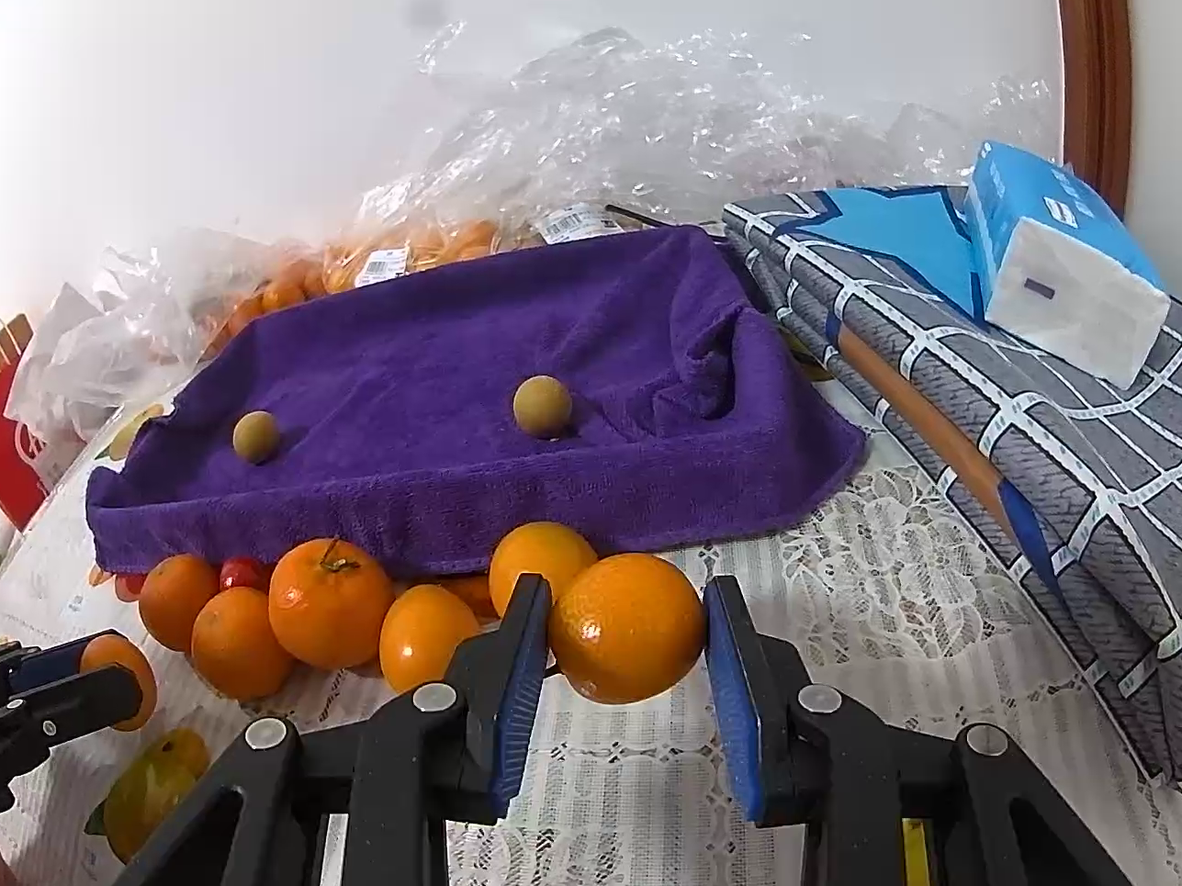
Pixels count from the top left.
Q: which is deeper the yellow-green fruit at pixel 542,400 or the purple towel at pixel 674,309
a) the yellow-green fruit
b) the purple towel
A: b
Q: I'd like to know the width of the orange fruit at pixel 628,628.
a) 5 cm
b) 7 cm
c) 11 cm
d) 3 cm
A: d
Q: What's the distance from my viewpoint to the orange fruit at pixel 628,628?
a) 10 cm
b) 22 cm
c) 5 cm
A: a
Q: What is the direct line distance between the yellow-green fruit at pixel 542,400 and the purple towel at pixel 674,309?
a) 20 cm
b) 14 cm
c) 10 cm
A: c
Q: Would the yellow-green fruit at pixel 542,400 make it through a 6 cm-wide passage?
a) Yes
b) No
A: a
